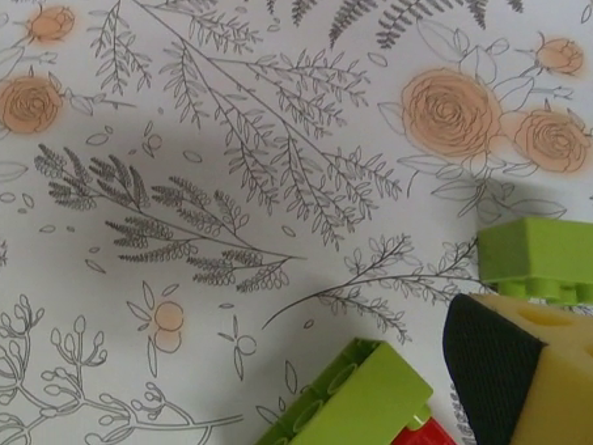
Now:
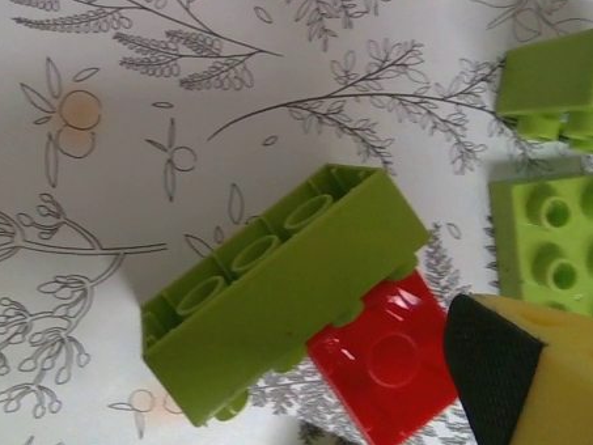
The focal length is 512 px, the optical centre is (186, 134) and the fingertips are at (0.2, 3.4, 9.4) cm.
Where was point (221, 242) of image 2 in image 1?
[284, 410]
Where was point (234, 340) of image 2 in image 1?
out of view
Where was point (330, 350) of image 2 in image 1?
out of view
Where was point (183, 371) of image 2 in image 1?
out of view
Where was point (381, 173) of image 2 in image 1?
[386, 343]
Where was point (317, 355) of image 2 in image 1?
out of view
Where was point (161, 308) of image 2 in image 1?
out of view
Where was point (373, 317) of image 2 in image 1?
out of view
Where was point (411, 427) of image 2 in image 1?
out of view
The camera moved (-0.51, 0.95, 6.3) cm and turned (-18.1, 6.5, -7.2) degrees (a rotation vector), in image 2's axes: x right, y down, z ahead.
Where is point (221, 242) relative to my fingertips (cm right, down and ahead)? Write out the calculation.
Same point in image 1: (284, 410)
Lens distortion: small
Corrected for the turn = (284, 410) rotated by (18.1, -6.5, 7.2) degrees = (196, 230)
Disparity in x = 196 − 221 = -25 px
Pixels from centre = 196 − 186 = 10 px
Depth = (focal length × move right − pixels from centre × move ahead) / disparity = (512 × (-0.51) − 10 × 6.3) / (-25) = (-261.12 − 63) / (-25) = -324.12 / (-25) = 13.0 cm
Right of the camera = (x − centre x) × depth / focal length = (221 − 186) × 13.0 / 512 = 0.9 cm
Down from the camera = (y − centre y) × depth / focal length = (242 − 134) × 13.0 / 512 = 2.7 cm
Offset = (right, down, depth) − fingertips = (0.9, 2.7, 13.0) − (0.2, 3.4, 9.4) = (0.7, -0.7, 3.6) cm
Is that point where the fingertips would close? no
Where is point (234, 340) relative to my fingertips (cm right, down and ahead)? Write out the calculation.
Same point in image 1: out of view, so can't triangulate
Depth by eye ≈ 10.5 cm
Right of the camera = (x − centre x) × depth / focal length = (234 − 186) × 10.5 / 512 = 1.0 cm
Down from the camera = (y − centre y) × depth / focal length = (340 − 134) × 10.5 / 512 = 4.2 cm
Offset = (right, down, depth) − fingertips = (1.0, 4.2, 10.5) − (0.2, 3.4, 9.4) = (0.8, 0.8, 1.1) cm
Is that point where the fingertips would close? maybe
